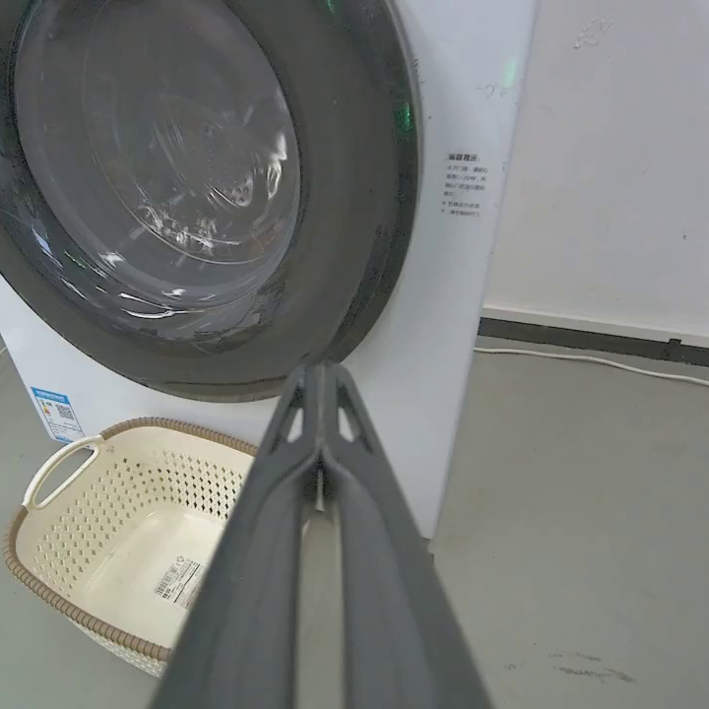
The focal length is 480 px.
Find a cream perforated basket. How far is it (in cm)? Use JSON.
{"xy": [111, 543], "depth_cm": 63.7}
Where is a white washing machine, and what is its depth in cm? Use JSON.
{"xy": [221, 161], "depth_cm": 44.7}
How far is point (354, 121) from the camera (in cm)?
32.6
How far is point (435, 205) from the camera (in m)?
0.38
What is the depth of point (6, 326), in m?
0.64
